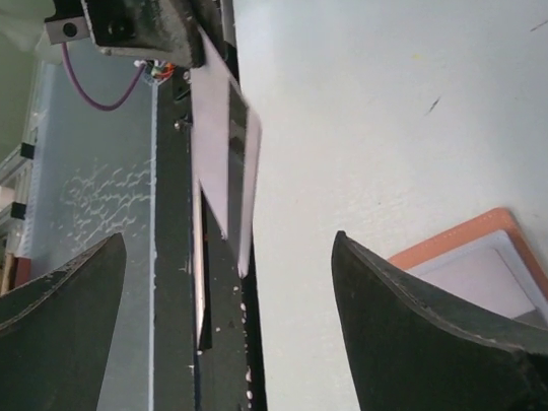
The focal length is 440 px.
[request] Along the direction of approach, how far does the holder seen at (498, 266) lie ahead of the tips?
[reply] 0.032 m
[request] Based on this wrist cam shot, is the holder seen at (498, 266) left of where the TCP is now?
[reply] Nope
